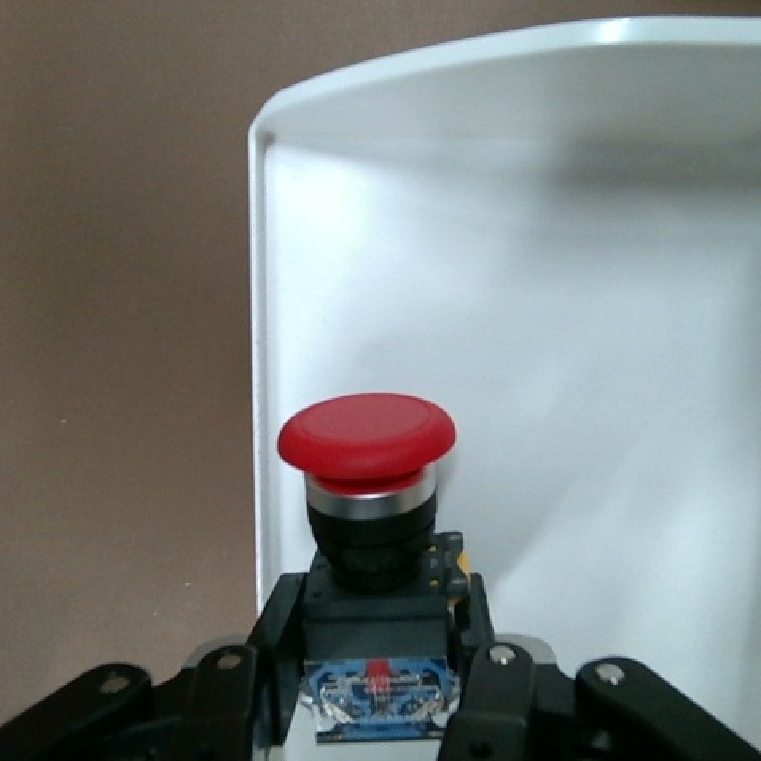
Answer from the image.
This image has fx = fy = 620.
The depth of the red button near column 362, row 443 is 131 mm.
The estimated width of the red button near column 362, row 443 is 39 mm.
